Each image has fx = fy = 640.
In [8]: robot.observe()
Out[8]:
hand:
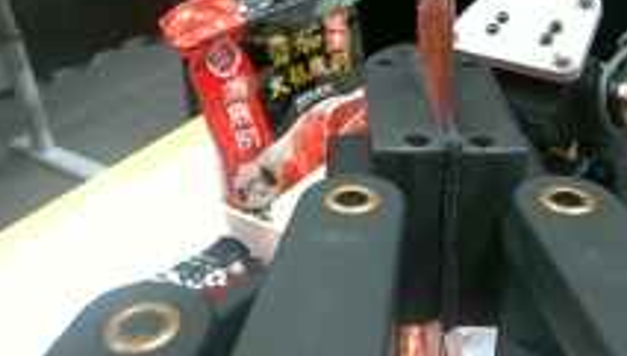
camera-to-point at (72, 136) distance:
2.1 meters
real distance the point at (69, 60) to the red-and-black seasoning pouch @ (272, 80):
2.3 meters
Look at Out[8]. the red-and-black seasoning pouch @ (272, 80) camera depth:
0.5 meters
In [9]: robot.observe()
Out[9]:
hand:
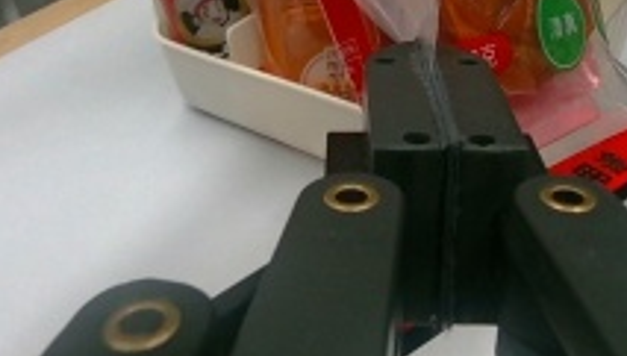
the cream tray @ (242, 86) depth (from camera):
0.3 meters
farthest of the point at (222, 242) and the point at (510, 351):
the point at (222, 242)
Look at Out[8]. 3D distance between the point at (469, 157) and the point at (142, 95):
2.4 meters
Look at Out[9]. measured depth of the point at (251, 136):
0.4 meters
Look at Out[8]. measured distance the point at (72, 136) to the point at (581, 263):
2.2 meters
